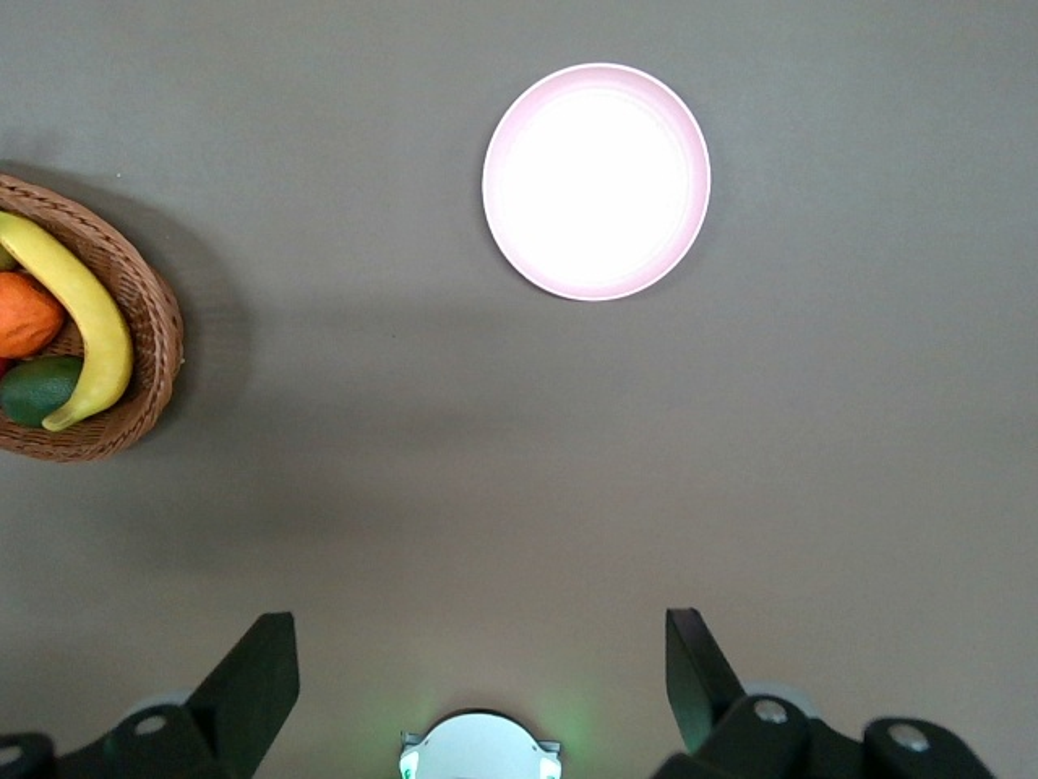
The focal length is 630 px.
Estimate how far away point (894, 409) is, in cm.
60.8
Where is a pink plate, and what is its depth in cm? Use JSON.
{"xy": [599, 182], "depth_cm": 55.1}
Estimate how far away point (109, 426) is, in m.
0.579
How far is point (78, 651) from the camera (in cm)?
71.2
